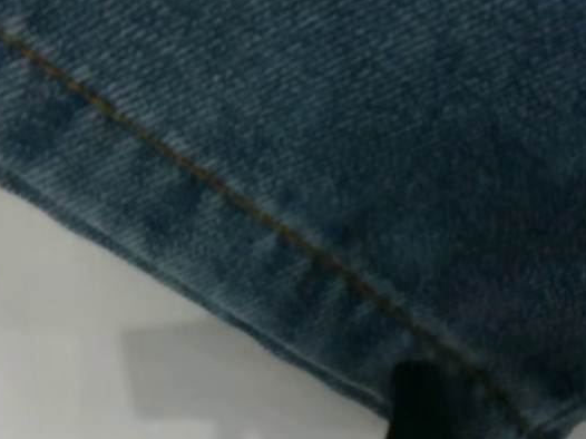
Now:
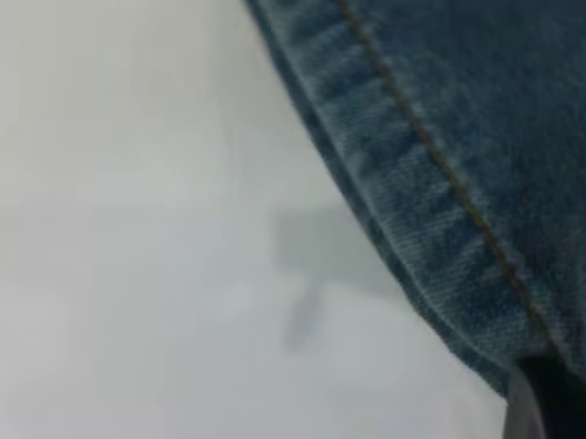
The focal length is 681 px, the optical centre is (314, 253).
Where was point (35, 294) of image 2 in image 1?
out of view
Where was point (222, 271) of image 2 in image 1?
out of view
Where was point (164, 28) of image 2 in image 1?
out of view
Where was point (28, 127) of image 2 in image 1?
out of view
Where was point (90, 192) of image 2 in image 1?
out of view
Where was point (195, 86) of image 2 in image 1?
out of view
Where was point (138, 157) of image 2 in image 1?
out of view
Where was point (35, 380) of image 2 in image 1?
out of view
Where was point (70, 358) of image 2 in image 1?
out of view
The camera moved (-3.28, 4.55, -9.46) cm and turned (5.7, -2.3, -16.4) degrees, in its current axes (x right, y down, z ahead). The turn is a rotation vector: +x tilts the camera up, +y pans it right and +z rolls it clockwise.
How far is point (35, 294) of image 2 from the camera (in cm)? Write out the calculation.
Match in image 1: out of view, so can't triangulate
Depth ≈ 26.8 cm
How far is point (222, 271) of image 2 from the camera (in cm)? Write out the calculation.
Match in image 1: out of view, so can't triangulate
Depth ≈ 24.7 cm
